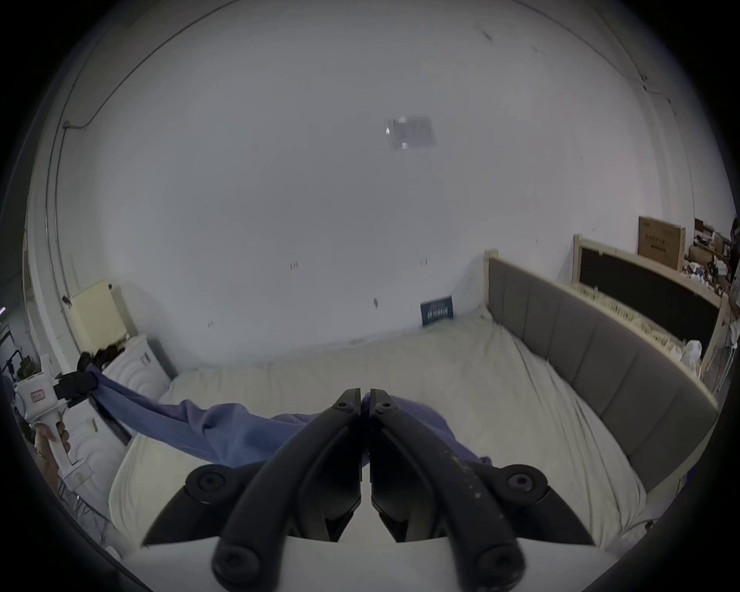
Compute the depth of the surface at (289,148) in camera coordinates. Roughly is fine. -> 0.79 m from the camera.
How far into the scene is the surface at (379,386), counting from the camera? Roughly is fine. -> 0.77 m, roughly.
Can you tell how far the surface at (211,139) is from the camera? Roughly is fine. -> Looks like 0.71 m.
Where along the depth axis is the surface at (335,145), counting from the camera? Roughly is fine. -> Depth: 0.81 m.
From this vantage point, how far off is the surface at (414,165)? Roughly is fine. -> I'd estimate 0.87 m.
